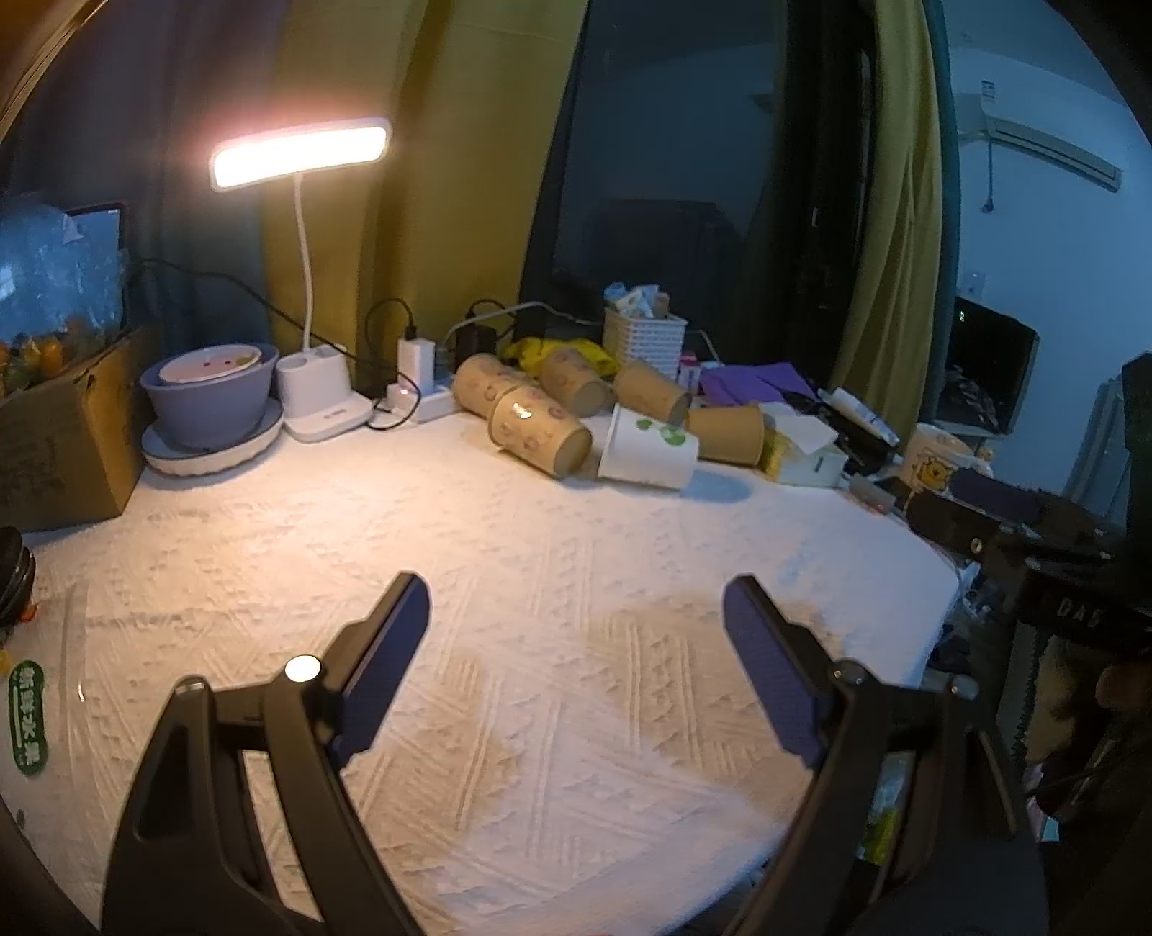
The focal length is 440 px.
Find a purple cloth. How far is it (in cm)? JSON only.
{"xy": [738, 384], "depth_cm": 65.0}
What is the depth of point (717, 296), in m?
1.02
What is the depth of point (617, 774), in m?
0.17
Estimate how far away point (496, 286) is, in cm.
56.4
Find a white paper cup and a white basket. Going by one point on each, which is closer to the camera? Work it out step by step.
White paper cup: pixel (646, 450), depth ≈ 38.9 cm
White basket: pixel (630, 339), depth ≈ 60.9 cm
Comparison: 38.9 < 60.9
Closer to the camera: white paper cup
